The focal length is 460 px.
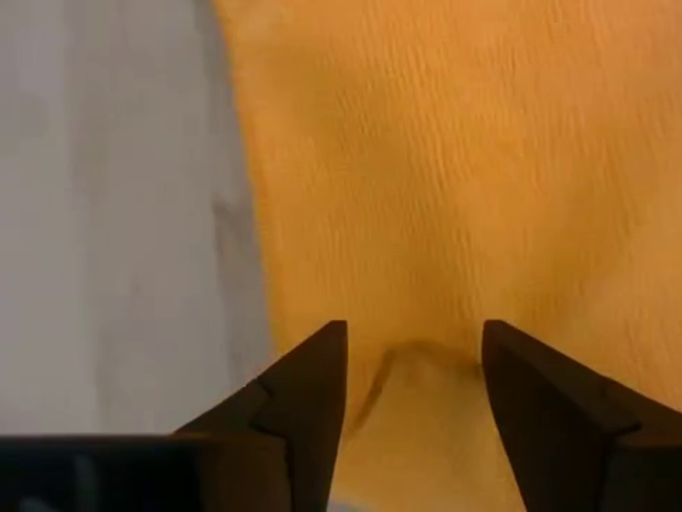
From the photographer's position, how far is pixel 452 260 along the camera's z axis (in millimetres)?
114

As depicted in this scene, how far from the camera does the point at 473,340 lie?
114 mm

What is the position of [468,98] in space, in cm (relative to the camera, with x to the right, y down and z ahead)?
(3.2, -4.0, 11.5)

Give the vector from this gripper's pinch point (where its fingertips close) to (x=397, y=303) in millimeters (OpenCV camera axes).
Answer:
(-5, -7, 11)

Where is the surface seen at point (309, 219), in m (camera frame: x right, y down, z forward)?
(-0.008, -0.010, 0.126)

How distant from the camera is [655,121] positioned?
103 millimetres

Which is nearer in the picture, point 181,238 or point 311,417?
point 311,417

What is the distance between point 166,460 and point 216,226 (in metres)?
0.10

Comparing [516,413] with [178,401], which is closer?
[516,413]

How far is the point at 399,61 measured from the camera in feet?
0.39

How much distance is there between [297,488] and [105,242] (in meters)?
0.11

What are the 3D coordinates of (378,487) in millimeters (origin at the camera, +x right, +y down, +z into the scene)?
(10, 60, 119)

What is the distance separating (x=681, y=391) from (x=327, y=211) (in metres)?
0.10

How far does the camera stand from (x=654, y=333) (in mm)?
103

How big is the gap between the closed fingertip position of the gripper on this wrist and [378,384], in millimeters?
21

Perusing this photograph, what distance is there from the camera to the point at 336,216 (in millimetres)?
124

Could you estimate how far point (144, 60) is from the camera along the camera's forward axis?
0.470ft

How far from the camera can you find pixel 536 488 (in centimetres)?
7.8

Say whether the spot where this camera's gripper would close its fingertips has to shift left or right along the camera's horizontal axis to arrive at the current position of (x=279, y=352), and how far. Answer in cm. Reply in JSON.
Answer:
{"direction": "left", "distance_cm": 3.6}

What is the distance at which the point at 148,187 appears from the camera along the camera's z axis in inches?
5.58

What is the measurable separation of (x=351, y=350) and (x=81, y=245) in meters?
0.09

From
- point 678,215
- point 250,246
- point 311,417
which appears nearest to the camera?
point 311,417

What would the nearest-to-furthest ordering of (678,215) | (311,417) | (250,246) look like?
(311,417) < (678,215) < (250,246)

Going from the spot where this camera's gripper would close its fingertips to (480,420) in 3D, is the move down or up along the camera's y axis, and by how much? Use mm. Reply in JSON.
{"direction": "down", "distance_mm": 22}

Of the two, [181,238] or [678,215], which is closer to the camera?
[678,215]

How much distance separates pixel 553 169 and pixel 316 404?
0.08 metres

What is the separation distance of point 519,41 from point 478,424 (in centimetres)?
9.6
